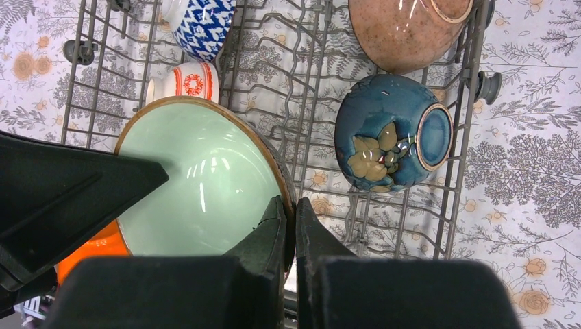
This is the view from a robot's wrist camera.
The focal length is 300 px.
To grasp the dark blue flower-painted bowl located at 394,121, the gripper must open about 4.3 in.
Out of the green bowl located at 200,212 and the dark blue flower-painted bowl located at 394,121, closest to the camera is the green bowl.
